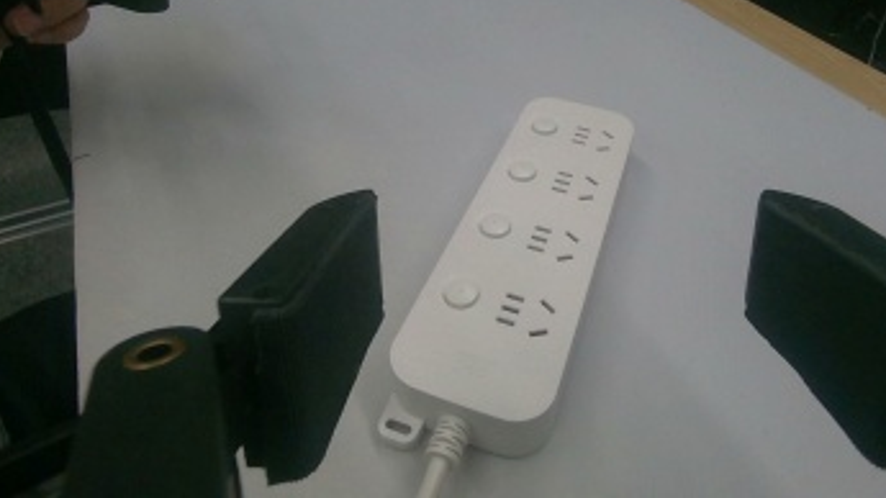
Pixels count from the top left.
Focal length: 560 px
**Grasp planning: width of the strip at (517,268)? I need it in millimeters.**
66 millimetres

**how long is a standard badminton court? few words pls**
13.4 metres

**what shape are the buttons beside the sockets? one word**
Round

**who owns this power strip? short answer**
Can't tell from the photo

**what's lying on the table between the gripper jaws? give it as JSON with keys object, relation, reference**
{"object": "power strip", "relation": "on", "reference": "table"}

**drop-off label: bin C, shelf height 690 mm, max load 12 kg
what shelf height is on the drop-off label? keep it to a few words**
690 mm

